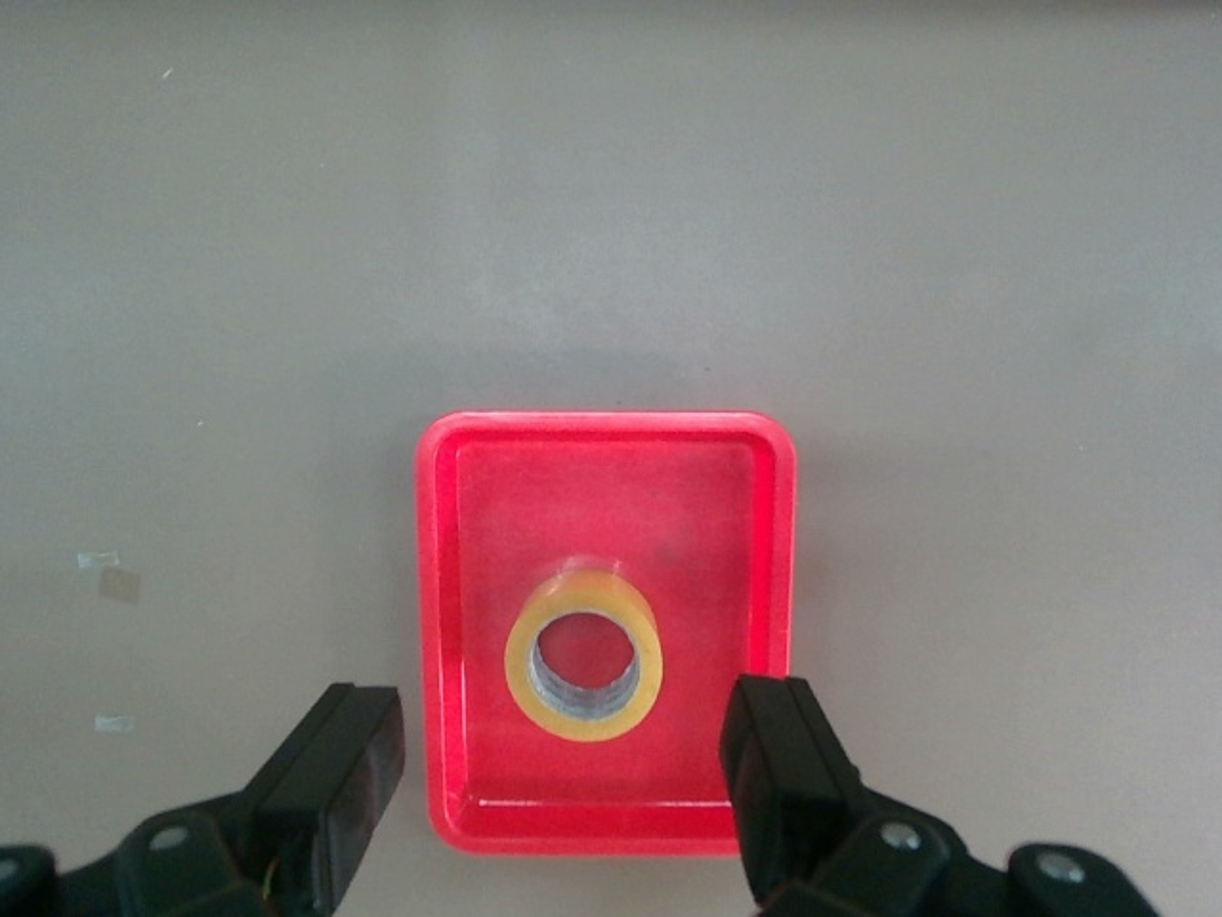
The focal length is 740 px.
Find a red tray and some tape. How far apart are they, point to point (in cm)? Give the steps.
Red tray: at (673, 505), depth ≈ 54.6 cm
Tape: at (583, 715), depth ≈ 52.6 cm
Offset in the image plane ≈ 16.3 cm
Depth offset = 54.6 − 52.6 = 2.0 cm
Total distance = √(offset in the image plane² + depth offset²) = √(16.3² + 2.0²) = 16.4 cm
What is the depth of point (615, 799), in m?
0.576
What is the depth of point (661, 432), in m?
0.525
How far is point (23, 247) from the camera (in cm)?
52.9
